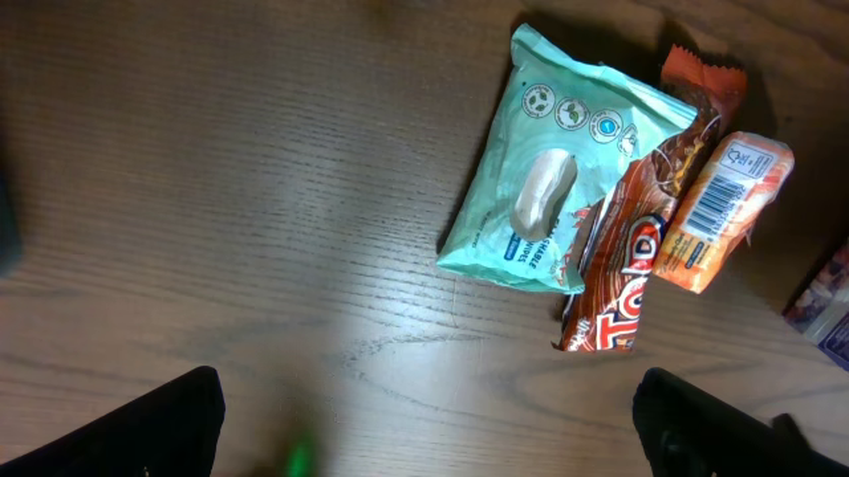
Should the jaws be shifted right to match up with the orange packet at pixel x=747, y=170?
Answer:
yes
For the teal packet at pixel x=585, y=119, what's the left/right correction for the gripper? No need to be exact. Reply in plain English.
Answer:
Close to 0.07 m to the right.
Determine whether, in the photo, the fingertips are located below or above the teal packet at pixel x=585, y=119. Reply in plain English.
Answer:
In the photo, the fingertips are below the teal packet at pixel x=585, y=119.
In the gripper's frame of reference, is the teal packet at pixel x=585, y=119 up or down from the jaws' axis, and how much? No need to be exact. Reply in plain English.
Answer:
Shift 0.04 m up to line up.
